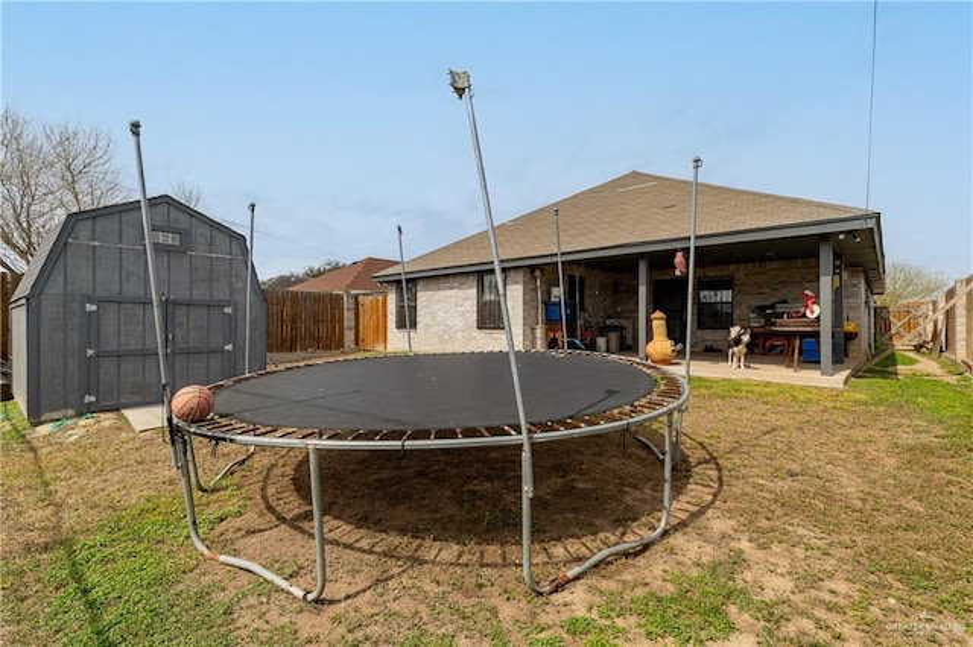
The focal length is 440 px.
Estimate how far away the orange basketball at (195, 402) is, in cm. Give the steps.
Endpoints: (170, 404), (214, 404)
True span ~ 22.9 cm
Apparent span = 214 - 170 = 44 px
Depth = focal length * true span / apparent span = 440 * 22.9 / 44 = 229.0 cm
